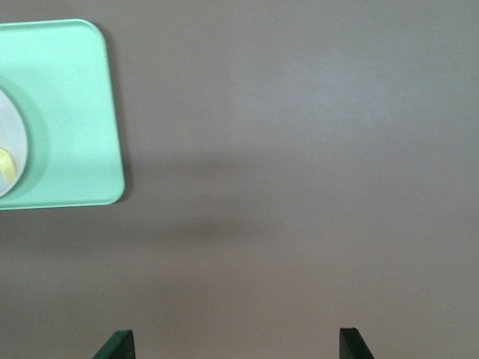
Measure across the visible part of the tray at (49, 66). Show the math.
True size ≈ 26.9 cm
Edges: (38, 21), (47, 206)
Size in the image = sqrt((47 - 38)^2 + (206 - 21)^2) = 185 px
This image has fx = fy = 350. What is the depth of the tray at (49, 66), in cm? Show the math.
Depth = focal length * true size / size in the image = 350 * 26.9 / 185 = 50.9 cm
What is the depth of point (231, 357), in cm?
60.5
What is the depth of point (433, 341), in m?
0.585
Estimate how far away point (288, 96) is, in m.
0.504
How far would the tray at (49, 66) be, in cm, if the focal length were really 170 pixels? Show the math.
Depth = focal length * true size / size in the image = 170 * 26.9 / 185 = 24.7 cm
